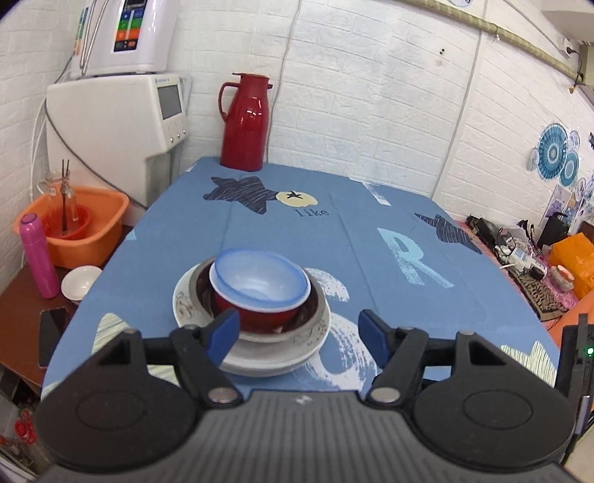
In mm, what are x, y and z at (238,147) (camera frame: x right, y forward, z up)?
(-203, 771, 294)

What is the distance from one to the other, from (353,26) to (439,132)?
0.502 m

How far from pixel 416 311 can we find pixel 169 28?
0.936m

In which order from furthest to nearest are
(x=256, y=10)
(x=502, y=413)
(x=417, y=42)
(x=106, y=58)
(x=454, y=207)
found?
(x=454, y=207), (x=417, y=42), (x=256, y=10), (x=106, y=58), (x=502, y=413)

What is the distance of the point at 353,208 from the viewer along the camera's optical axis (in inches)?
28.70

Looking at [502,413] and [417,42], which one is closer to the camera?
[502,413]

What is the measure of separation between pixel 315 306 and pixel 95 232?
72.3cm

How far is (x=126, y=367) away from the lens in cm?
6.0

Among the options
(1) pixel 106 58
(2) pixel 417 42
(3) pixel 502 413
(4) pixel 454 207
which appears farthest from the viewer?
(4) pixel 454 207

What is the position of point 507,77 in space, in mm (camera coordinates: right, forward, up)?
(841, 763, 707)

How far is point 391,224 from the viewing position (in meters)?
0.701

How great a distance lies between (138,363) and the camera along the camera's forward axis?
6.6 cm

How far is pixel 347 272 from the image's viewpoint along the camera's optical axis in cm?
47.5

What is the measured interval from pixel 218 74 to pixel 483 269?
971 mm

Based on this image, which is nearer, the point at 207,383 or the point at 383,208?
the point at 207,383

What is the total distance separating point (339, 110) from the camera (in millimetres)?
849

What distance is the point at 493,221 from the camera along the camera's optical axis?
1151mm

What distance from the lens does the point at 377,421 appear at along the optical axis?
0.164ft

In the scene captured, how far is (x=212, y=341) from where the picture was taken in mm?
100

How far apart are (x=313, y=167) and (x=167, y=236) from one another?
630 mm

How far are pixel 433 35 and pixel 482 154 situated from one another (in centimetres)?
53.5

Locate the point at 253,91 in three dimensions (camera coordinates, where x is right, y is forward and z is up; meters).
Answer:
(-0.155, 0.707, 0.450)

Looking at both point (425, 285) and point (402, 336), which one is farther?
point (425, 285)
